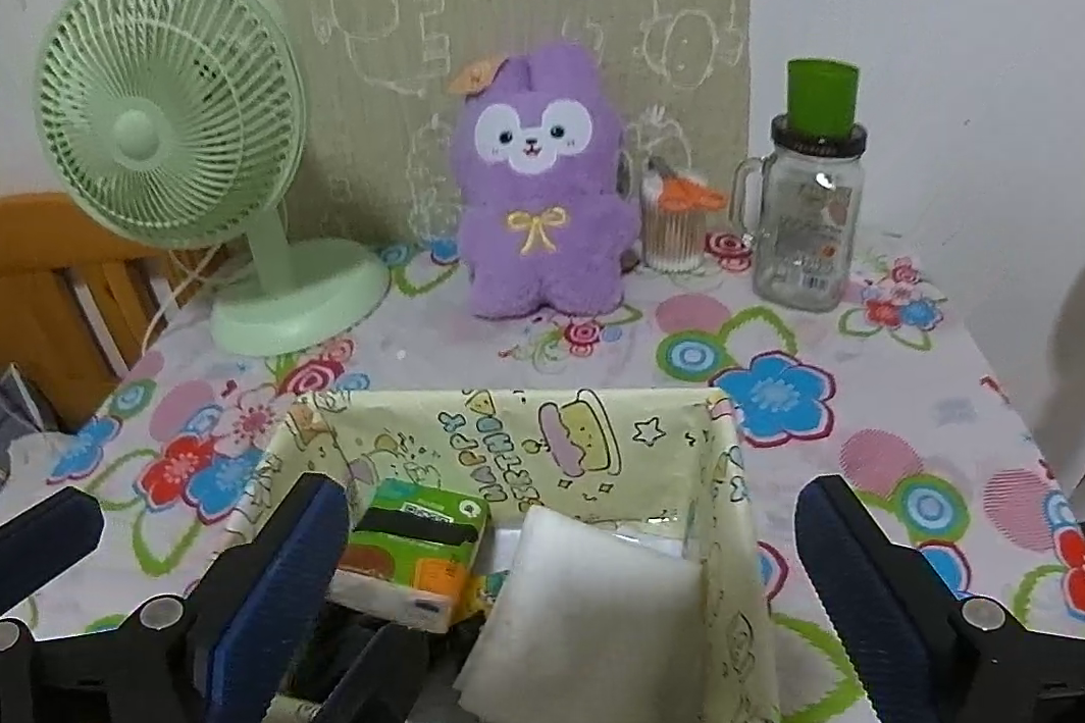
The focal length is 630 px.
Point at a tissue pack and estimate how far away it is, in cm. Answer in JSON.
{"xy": [413, 558], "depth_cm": 23.5}
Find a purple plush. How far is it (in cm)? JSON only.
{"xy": [540, 191], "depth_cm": 45.3}
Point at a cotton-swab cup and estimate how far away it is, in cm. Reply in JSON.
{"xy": [678, 226], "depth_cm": 50.5}
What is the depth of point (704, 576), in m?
0.225
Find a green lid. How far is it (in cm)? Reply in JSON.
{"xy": [824, 98], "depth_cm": 38.5}
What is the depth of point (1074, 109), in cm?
47.7
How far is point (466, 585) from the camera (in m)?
0.239
